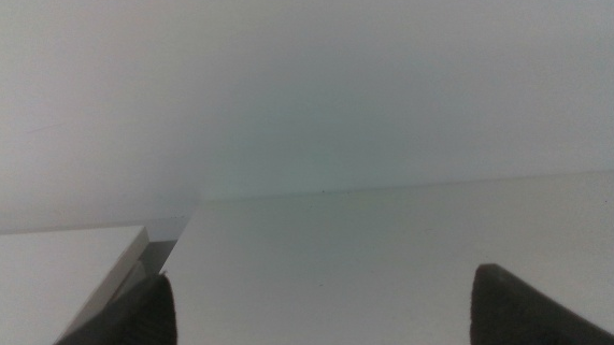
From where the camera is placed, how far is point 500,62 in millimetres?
590

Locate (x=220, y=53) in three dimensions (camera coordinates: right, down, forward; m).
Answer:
(-0.105, -0.146, 0.601)

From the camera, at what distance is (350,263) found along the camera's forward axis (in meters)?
0.500

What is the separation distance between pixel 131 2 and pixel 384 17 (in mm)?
298

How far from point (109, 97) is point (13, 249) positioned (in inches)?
8.85

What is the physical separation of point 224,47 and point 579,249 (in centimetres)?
44.9

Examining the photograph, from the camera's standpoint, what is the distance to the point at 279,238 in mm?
568

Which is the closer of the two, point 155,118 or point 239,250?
point 239,250

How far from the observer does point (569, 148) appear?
0.627 meters

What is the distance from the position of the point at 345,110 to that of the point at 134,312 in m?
0.543

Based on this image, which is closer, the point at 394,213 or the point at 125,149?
the point at 394,213

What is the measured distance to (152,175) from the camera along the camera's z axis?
0.670m

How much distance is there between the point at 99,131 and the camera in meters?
0.647

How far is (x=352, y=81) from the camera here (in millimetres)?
606

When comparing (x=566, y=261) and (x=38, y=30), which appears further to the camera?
(x=38, y=30)

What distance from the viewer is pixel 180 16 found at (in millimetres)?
586

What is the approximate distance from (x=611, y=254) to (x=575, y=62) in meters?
0.246

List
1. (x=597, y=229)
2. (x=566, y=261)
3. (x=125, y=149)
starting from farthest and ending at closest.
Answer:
1. (x=125, y=149)
2. (x=597, y=229)
3. (x=566, y=261)

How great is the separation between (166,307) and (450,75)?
1.804ft

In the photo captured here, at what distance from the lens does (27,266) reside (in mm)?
568

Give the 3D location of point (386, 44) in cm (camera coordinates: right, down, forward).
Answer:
(9.6, -15.4, 58.7)

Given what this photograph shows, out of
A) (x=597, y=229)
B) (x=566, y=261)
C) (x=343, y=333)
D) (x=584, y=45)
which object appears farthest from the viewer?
(x=584, y=45)

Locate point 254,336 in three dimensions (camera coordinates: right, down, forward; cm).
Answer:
(-4.4, 13.9, 41.0)
